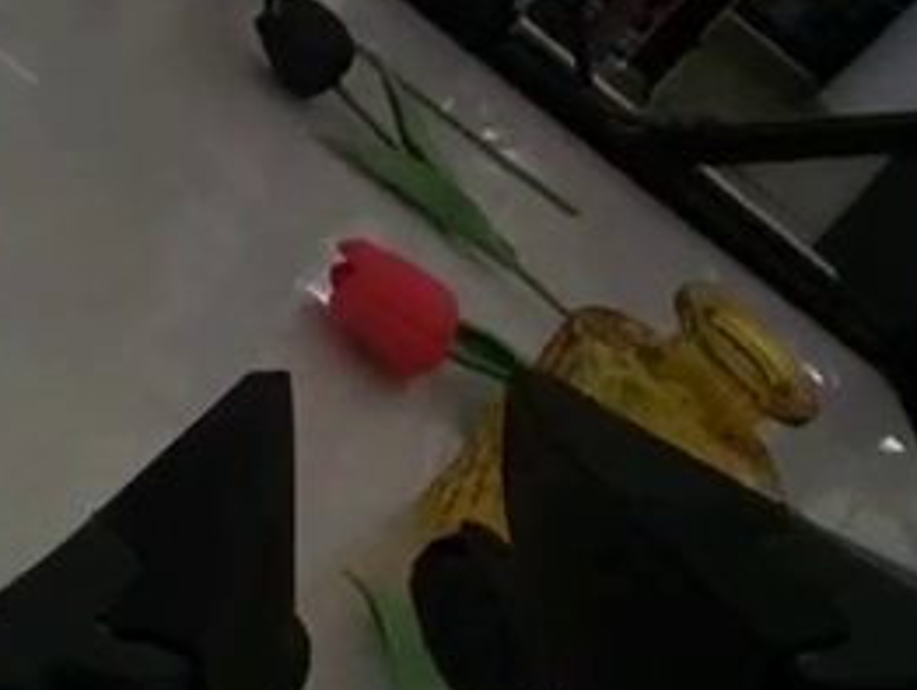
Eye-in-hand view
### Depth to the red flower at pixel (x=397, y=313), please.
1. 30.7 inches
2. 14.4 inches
2.

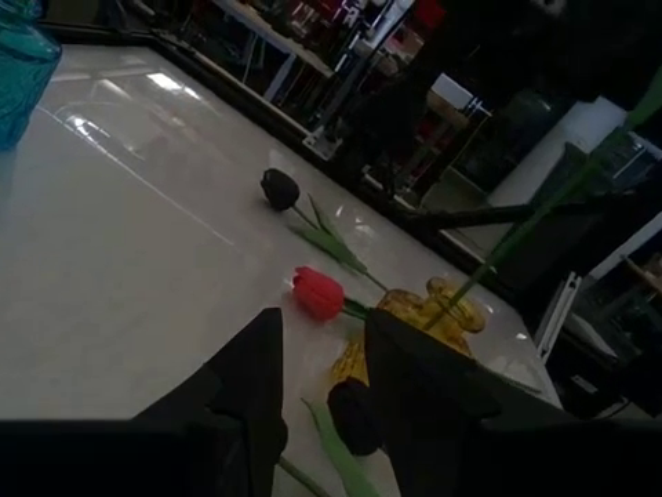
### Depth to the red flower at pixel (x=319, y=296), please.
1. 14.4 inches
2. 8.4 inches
1.

